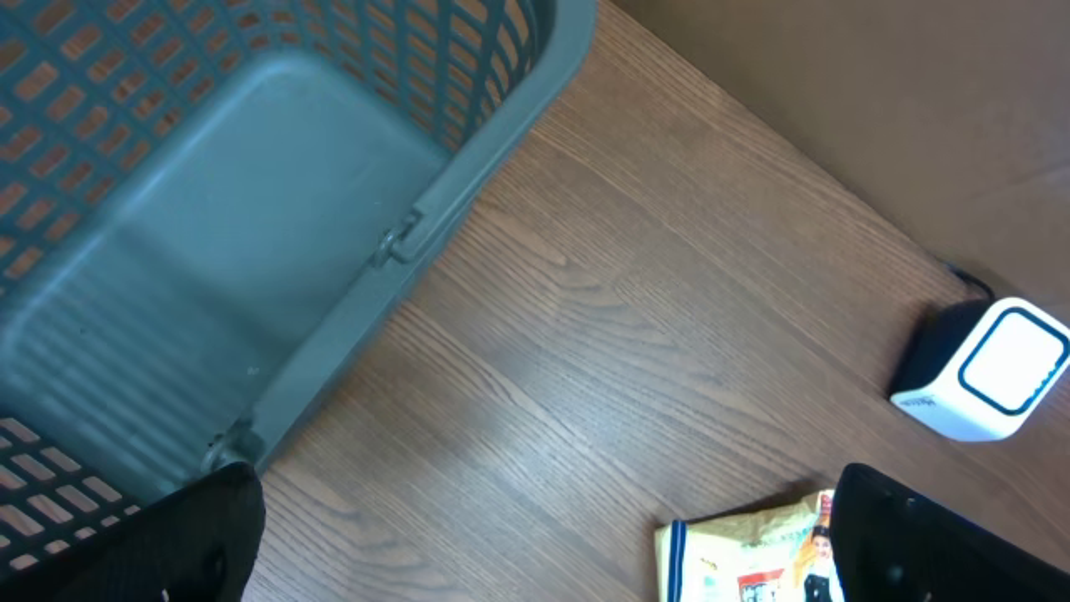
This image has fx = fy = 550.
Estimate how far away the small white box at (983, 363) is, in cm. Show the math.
Actual span ~ 13.8 cm
Opposite edges: (940, 432), (1023, 302)
Span in the image = sqrt((1023 - 940)**2 + (432 - 302)**2) = 154 px
Depth = focal length * actual span / span in the image = 550 * 13.8 / 154 = 49.3 cm
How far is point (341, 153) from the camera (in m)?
0.47
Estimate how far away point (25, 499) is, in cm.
32.7
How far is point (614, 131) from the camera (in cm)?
54.2
